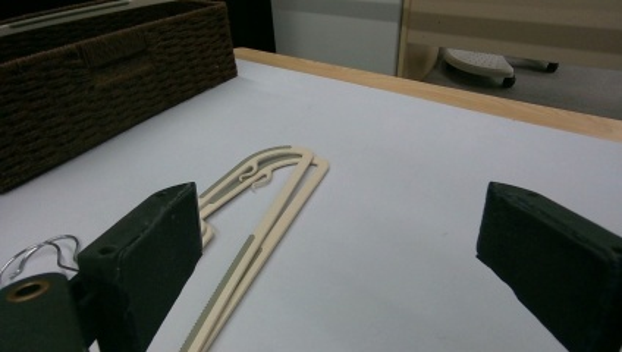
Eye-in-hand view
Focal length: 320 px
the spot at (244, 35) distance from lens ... 4.7 ft
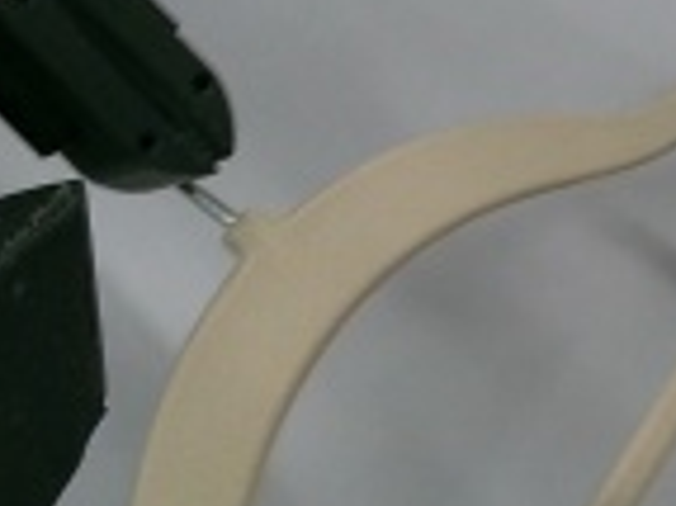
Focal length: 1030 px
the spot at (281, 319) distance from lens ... 0.5 ft
